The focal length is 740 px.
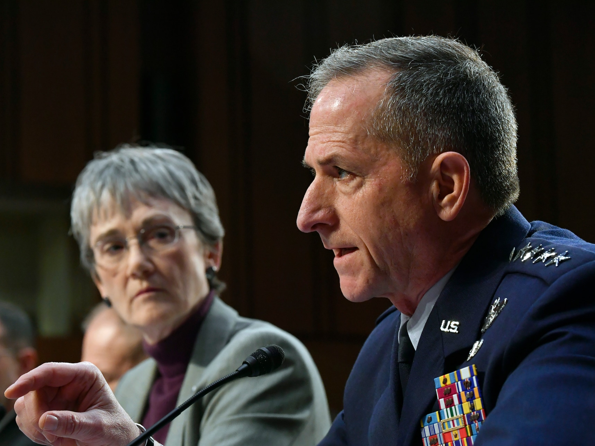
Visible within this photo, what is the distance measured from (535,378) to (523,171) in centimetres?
450

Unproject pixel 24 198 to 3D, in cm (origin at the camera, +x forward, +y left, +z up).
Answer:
(553, 203, 18)

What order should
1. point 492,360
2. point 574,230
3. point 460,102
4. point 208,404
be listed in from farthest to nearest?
point 574,230, point 208,404, point 460,102, point 492,360

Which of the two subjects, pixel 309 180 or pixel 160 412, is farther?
pixel 309 180

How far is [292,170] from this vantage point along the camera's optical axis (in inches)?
216

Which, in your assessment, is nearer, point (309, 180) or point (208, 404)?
point (208, 404)

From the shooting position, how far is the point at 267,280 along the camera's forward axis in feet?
17.8

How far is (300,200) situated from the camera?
539 cm

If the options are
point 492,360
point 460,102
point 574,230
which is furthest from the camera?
point 574,230

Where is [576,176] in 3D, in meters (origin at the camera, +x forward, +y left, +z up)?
(5.41, -2.07, 0.34)

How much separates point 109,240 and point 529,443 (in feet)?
6.29

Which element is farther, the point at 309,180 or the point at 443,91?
the point at 309,180

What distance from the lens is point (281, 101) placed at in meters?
5.52

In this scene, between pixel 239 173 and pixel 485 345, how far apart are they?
169 inches

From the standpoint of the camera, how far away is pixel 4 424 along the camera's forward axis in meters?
3.20

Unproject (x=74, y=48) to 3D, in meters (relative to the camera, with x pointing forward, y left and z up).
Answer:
(5.53, 1.66, 1.30)

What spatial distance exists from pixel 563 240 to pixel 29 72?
481 cm

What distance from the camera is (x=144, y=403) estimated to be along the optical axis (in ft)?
8.87

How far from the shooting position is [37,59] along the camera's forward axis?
5.42 meters

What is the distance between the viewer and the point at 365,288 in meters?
1.56

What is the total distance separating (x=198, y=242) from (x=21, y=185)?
3.14 m

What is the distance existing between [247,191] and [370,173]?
158 inches

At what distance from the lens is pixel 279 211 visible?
18.0 ft
